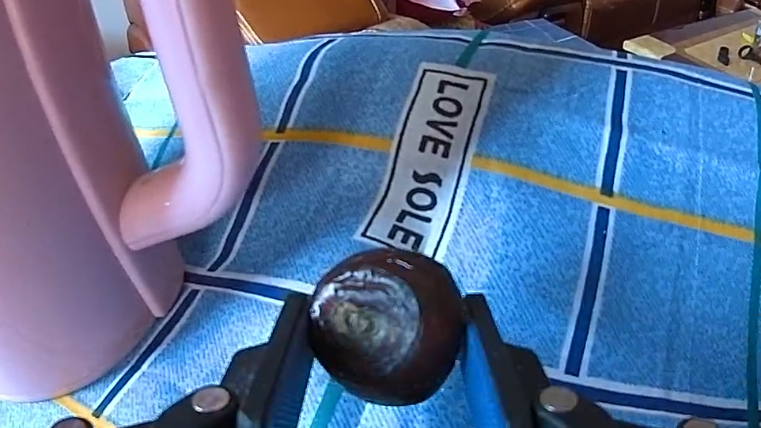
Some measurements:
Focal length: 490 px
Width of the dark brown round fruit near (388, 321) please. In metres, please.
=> 0.034 m.
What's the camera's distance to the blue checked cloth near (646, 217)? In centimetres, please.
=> 18.2 cm.
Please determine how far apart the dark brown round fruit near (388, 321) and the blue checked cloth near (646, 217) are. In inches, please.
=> 5.4 in.
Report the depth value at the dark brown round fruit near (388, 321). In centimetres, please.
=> 10.2 cm.
